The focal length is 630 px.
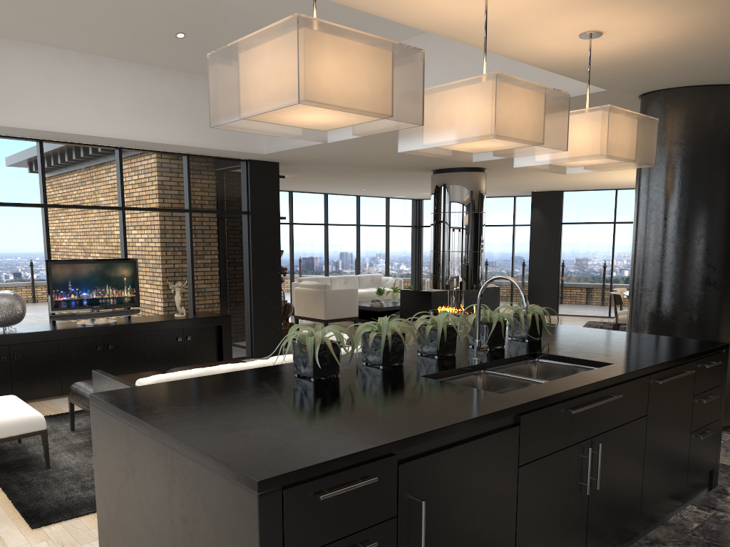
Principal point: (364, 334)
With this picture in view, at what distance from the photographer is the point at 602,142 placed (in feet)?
10.2

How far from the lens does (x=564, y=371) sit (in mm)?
3155

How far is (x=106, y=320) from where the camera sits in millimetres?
7071

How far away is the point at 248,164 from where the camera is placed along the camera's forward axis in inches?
335

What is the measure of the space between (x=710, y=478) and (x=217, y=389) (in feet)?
9.52

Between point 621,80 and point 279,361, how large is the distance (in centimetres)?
309

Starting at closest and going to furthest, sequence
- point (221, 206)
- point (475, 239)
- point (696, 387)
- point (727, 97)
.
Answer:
point (696, 387) < point (727, 97) < point (221, 206) < point (475, 239)

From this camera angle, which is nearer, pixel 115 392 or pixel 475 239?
pixel 115 392

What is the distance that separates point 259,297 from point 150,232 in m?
1.74

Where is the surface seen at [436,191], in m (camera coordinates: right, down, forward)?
(1.11, -2.20, 9.71)

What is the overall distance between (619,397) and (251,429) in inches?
63.5

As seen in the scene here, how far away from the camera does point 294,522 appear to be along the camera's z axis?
1.59 metres

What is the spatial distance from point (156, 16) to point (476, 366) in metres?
5.18

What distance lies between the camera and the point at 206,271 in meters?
8.35

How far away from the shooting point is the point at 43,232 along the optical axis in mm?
6985

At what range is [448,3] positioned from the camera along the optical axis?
2929 millimetres

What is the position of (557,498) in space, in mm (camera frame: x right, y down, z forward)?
(751, 646, 2460)

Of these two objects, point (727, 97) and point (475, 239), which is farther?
point (475, 239)

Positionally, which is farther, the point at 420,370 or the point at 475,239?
the point at 475,239

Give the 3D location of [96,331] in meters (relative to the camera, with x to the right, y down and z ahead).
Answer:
(-2.86, -0.02, 6.71)

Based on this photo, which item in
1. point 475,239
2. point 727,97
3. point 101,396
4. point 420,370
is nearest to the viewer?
point 101,396

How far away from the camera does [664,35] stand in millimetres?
3384

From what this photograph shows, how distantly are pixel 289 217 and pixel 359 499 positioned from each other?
41.4 ft
